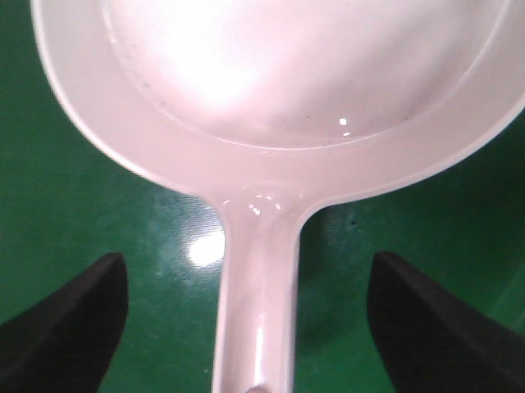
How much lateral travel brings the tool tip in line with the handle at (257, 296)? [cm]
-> 0.3 cm to the right.
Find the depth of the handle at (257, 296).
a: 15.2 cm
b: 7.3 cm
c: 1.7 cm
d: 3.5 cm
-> a
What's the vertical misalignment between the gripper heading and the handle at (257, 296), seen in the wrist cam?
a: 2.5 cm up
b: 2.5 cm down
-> b
